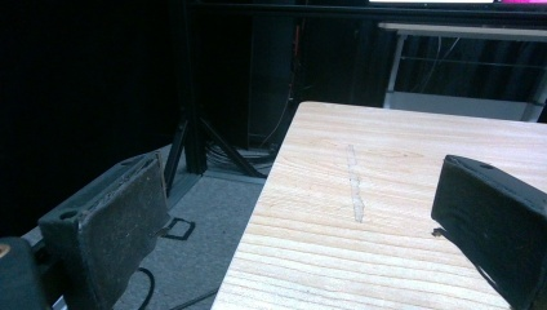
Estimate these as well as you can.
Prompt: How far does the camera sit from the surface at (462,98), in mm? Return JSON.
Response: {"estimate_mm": 1009}

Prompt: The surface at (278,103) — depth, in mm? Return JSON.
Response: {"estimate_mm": 1097}

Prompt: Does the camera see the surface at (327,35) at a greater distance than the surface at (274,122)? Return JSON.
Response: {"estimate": false}

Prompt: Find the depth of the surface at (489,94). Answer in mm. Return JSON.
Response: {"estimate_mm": 995}

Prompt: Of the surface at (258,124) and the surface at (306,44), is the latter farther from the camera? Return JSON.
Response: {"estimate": false}

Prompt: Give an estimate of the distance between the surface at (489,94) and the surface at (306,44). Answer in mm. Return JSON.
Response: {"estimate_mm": 681}

